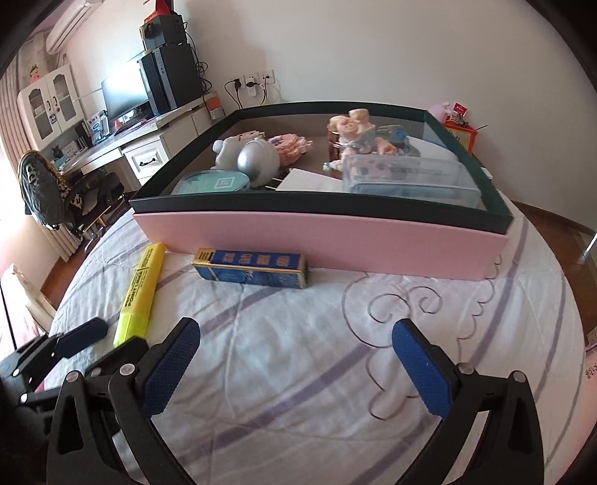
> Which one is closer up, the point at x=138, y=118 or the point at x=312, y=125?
The point at x=312, y=125
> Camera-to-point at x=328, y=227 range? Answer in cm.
12.8 cm
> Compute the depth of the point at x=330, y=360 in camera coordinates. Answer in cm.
11.5 cm
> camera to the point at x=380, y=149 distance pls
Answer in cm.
15.7 cm
